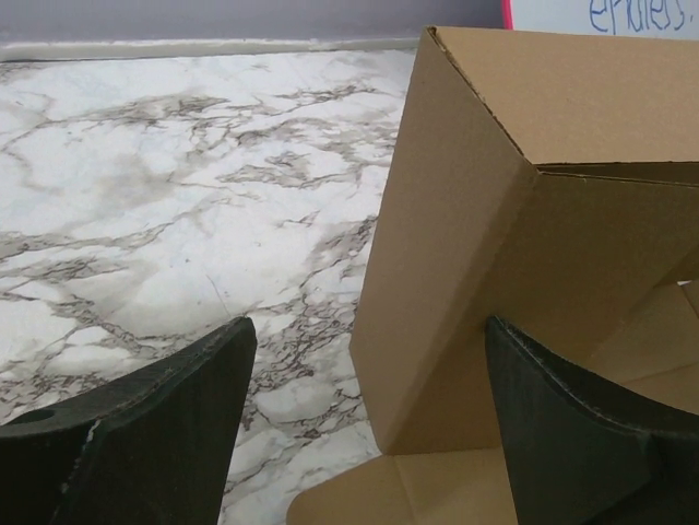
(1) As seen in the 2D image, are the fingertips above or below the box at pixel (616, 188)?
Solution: below
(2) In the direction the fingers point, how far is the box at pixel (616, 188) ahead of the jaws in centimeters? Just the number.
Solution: 0.9
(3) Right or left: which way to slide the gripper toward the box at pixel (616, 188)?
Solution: right
